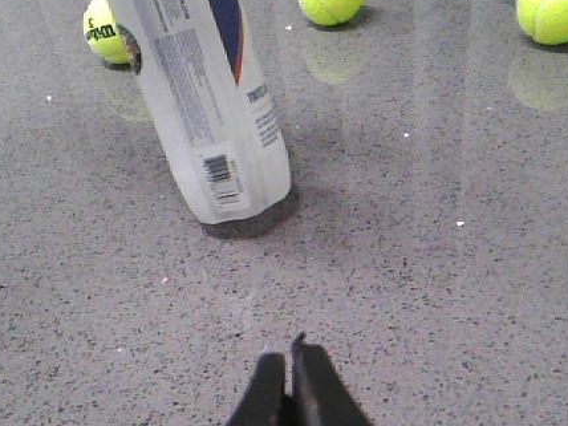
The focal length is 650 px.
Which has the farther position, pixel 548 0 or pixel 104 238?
pixel 548 0

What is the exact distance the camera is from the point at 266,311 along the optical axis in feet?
1.139

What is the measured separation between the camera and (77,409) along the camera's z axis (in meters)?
0.313

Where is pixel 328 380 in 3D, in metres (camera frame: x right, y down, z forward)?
(0.007, 0.026, 0.099)

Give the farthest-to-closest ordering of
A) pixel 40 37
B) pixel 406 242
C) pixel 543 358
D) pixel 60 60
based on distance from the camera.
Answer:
pixel 40 37, pixel 60 60, pixel 406 242, pixel 543 358

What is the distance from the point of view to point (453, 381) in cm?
29.7

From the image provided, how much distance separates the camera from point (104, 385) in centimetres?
32.2

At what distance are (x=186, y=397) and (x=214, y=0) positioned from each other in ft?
0.622

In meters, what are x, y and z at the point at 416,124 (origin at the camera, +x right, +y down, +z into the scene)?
(0.097, -0.065, 0.476)

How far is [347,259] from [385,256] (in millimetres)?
22

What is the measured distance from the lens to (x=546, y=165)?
1.369ft

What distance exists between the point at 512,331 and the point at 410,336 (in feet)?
0.160

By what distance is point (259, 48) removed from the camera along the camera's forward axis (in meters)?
0.614

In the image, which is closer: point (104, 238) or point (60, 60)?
point (104, 238)

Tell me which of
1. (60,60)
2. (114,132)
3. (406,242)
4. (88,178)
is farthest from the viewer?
(60,60)

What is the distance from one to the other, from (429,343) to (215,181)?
5.71 inches

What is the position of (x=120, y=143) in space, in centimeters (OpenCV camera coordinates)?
(-12.7, -5.4, 50.7)

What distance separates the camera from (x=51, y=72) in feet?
2.073

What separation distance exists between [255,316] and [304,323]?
28 mm

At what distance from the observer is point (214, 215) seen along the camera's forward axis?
0.382 m

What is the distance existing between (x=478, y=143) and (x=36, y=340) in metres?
0.305

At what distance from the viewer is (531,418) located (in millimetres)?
277

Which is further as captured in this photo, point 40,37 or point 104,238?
point 40,37
